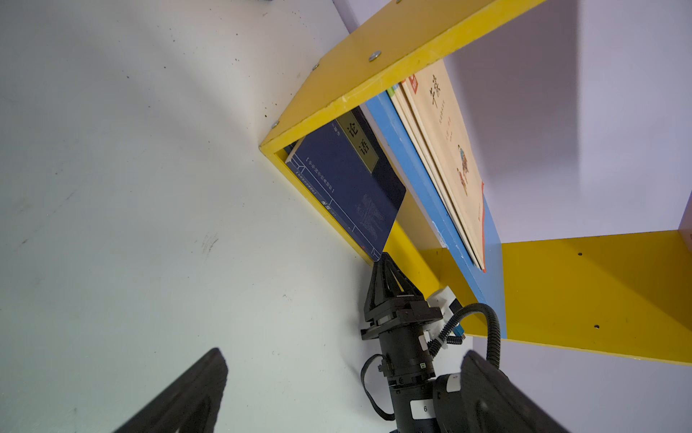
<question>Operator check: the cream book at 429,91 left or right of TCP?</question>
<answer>right</answer>
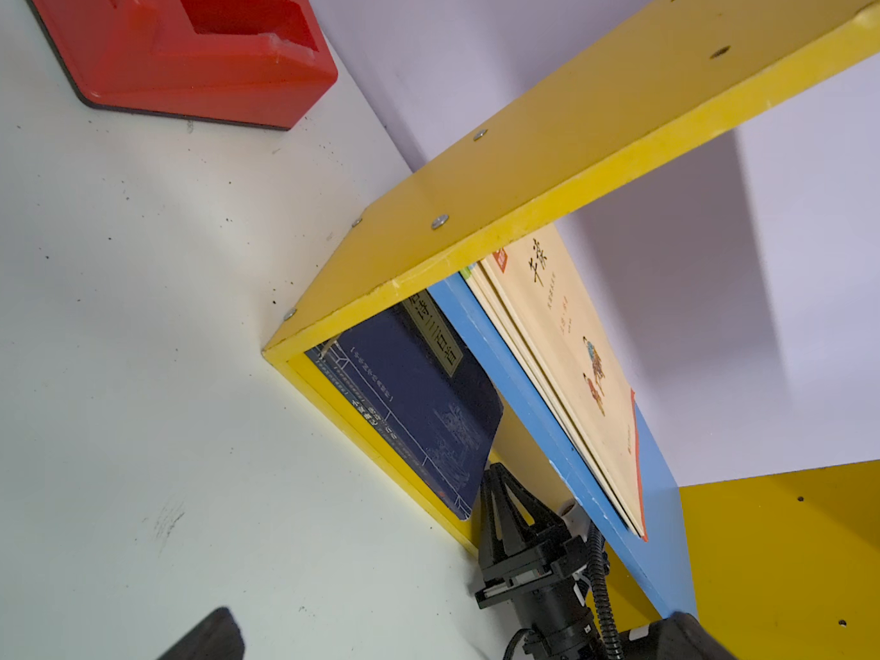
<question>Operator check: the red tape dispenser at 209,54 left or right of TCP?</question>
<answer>left</answer>
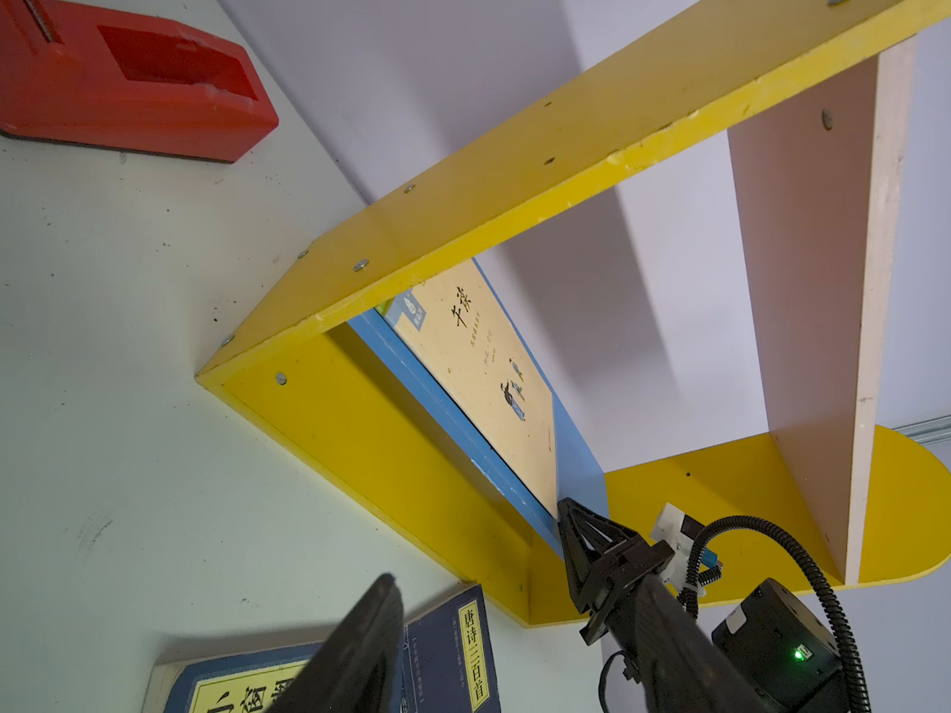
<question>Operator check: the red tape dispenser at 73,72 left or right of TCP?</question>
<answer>left</answer>
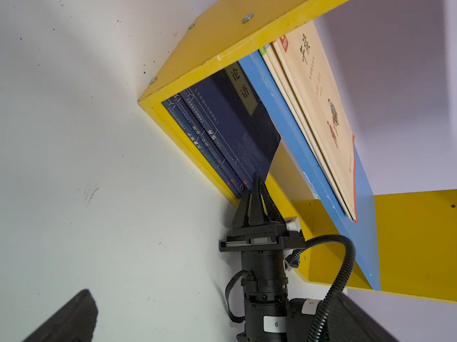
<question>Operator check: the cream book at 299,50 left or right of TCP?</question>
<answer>right</answer>
